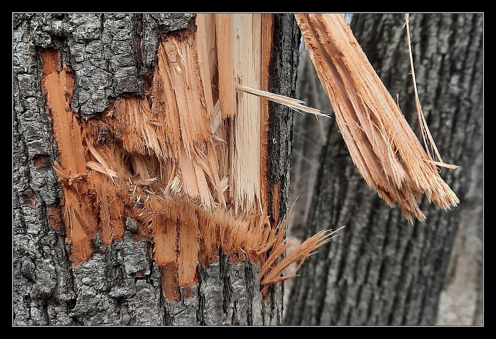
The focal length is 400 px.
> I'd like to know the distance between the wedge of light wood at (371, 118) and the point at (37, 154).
About 0.369 metres
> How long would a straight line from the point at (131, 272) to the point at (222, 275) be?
About 0.107 metres
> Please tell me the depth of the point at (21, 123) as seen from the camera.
About 0.433 metres
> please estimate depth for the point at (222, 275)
About 0.492 metres
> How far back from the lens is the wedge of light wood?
About 0.452 metres
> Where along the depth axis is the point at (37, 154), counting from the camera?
About 0.438 metres
